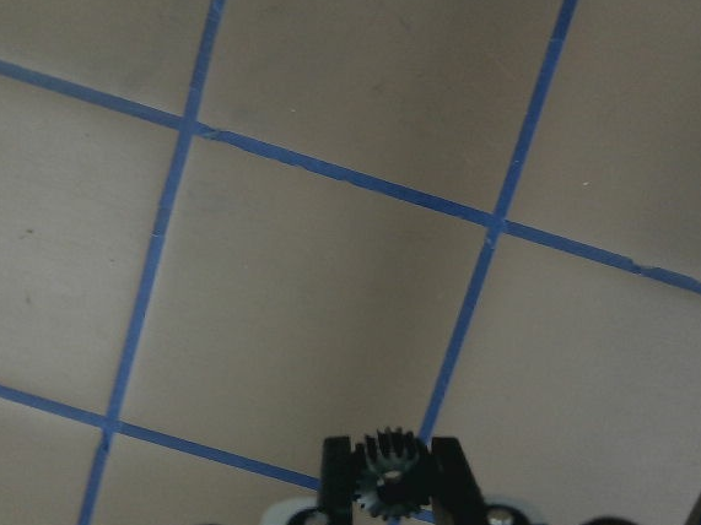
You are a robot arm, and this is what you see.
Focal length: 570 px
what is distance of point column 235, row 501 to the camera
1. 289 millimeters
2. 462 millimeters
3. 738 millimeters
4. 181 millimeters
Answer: 2.
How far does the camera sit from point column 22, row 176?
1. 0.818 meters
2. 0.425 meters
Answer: 2.
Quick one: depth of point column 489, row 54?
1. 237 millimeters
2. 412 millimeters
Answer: 2.
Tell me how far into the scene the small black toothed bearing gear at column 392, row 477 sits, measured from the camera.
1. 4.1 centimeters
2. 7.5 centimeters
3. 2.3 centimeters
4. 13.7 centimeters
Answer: 4.
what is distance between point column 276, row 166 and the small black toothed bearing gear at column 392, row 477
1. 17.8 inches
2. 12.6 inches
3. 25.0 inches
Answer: 2.
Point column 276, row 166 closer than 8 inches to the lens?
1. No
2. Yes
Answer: 1.
